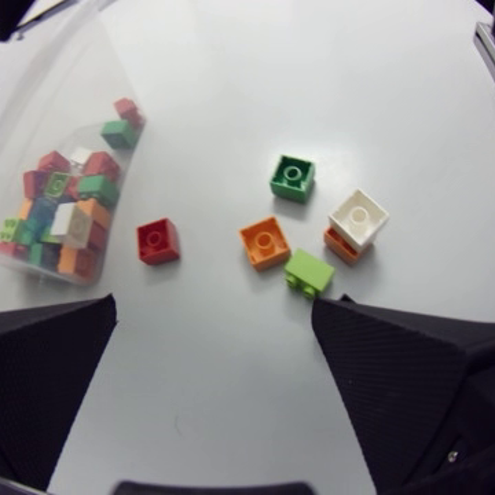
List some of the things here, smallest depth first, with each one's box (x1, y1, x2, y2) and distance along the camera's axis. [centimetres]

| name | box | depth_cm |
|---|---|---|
| white toy block | [329, 190, 389, 252] | 20.4 |
| lime green toy block | [285, 249, 334, 298] | 20.7 |
| red toy block | [23, 170, 50, 199] | 20.9 |
| lime green toy block | [29, 243, 43, 265] | 21.7 |
| orange toy block | [323, 227, 371, 265] | 22.0 |
| red toy block | [37, 151, 70, 173] | 22.8 |
| lime green toy block | [44, 172, 70, 199] | 23.5 |
| orange toy block | [239, 216, 290, 271] | 23.6 |
| white toy block | [50, 202, 76, 242] | 24.1 |
| lime green toy block | [270, 155, 315, 204] | 25.3 |
| white toy block | [63, 204, 94, 249] | 26.3 |
| red toy block | [138, 219, 180, 265] | 27.7 |
| orange toy block | [77, 198, 111, 230] | 28.5 |
| red toy block | [82, 151, 121, 183] | 29.3 |
| lime green toy block | [77, 175, 120, 209] | 29.5 |
| lime green toy block | [100, 120, 138, 150] | 32.4 |
| red toy block | [114, 98, 144, 131] | 32.8 |

